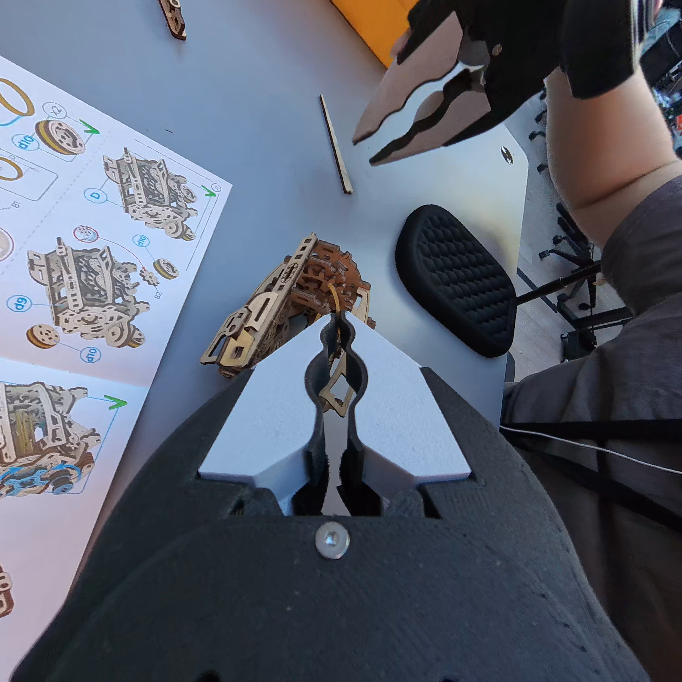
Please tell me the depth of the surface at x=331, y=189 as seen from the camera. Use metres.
roughly 0.261 m
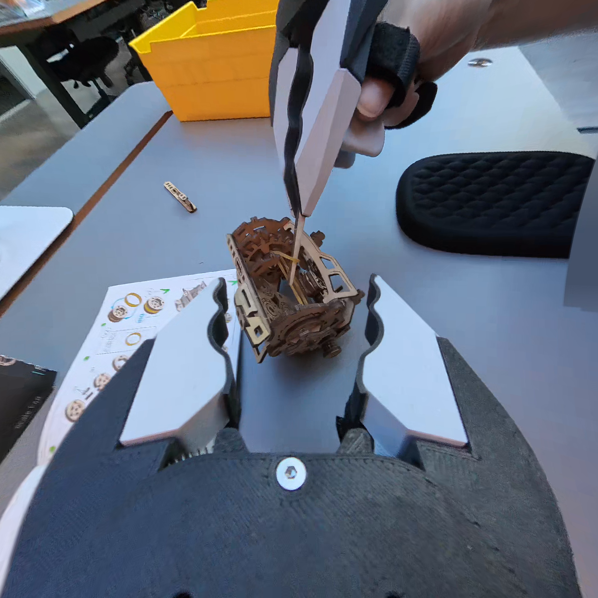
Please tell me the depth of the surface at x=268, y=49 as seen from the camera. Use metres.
roughly 0.322 m
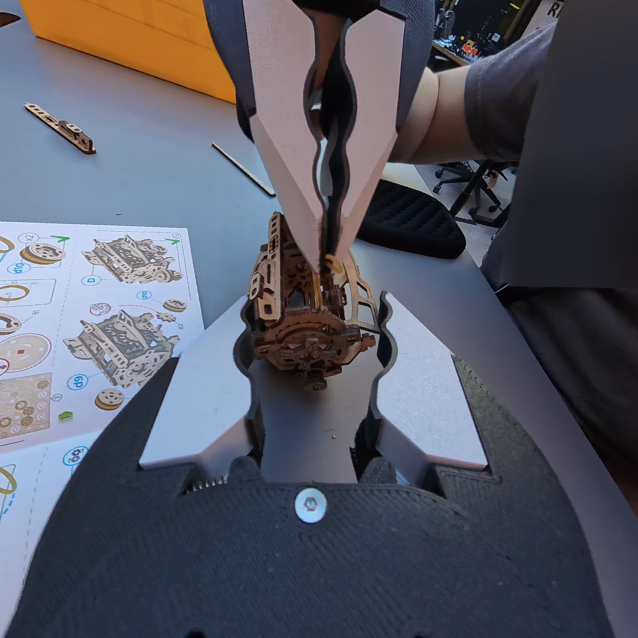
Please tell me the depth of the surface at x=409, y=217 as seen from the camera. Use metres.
roughly 0.328 m
